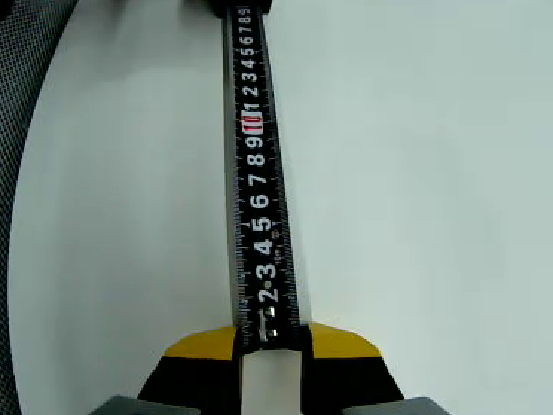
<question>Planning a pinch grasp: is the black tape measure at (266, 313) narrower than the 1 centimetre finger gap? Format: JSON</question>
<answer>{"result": false}</answer>
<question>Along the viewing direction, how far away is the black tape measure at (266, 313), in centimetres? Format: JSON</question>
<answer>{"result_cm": 10.8}</answer>
